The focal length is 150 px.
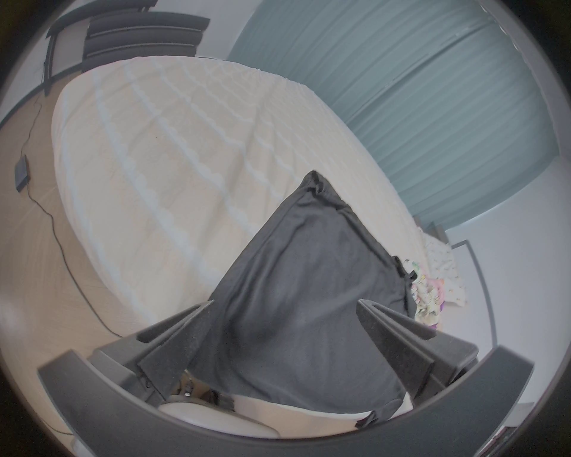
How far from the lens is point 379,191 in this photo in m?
0.685

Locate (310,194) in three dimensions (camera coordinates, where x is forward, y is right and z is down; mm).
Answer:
(285, 47, -64)

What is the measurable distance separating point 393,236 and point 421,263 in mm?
544

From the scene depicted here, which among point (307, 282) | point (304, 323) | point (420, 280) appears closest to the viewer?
point (304, 323)

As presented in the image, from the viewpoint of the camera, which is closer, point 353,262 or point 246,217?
point 246,217

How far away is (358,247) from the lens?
1.055 ft

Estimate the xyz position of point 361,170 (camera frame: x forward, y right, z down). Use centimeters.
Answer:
(63.6, 35.0, -26.4)

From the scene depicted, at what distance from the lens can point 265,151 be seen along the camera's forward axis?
0.271 metres

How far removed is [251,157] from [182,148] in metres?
0.109

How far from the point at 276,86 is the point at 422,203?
1792mm

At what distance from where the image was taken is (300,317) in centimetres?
17.6

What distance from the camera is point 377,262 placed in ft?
1.169

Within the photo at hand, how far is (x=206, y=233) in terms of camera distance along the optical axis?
0.510 feet

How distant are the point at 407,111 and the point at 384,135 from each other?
12.71 inches

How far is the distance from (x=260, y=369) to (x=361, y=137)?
174.2cm

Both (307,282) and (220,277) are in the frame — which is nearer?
(220,277)

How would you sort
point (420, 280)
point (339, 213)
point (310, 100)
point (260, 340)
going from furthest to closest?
point (310, 100) → point (420, 280) → point (339, 213) → point (260, 340)

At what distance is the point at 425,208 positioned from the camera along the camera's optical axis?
136.0cm

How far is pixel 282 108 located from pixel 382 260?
1.813 ft

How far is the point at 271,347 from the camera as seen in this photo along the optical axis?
0.139 metres

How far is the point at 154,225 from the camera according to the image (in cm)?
12.5

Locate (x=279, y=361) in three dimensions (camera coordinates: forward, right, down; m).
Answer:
(0.137, -0.006, 0.146)

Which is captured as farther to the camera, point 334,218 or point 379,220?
point 379,220
